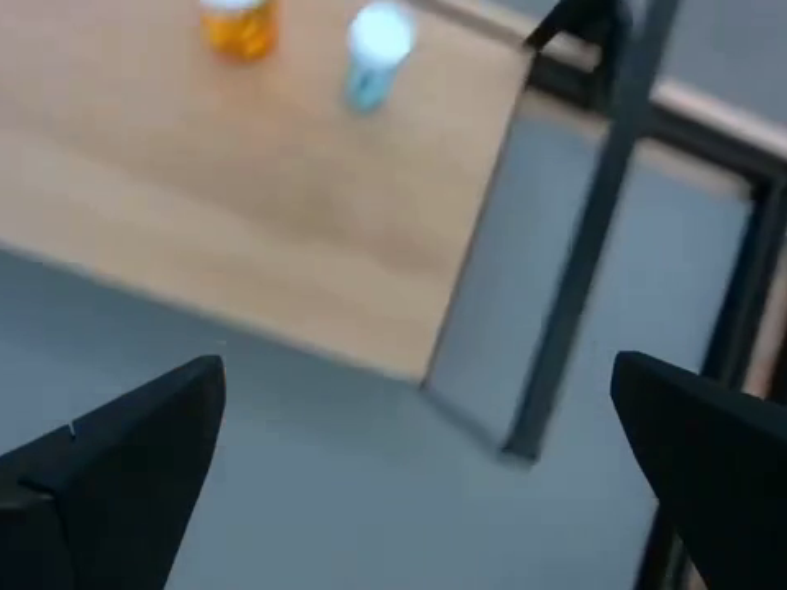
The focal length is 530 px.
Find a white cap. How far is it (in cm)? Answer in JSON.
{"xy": [381, 33], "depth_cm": 22.5}
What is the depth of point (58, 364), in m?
0.304
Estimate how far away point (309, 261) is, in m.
0.281
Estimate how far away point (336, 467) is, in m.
0.327
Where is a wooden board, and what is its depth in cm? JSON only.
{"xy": [177, 171], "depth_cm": 27.2}
